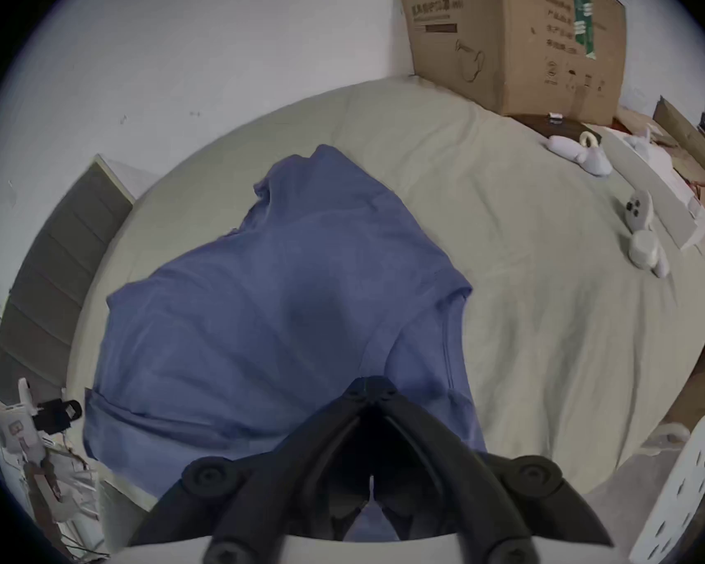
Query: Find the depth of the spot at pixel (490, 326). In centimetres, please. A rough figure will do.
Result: Approximately 17 cm
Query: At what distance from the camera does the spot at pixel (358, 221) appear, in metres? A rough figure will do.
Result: Approximately 0.24 m
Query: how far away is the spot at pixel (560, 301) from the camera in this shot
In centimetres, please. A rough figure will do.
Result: Approximately 16 cm
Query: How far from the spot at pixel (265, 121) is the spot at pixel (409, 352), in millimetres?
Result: Approximately 893 mm
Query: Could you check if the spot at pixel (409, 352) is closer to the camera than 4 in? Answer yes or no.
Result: No
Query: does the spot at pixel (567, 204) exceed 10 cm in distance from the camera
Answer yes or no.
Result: Yes
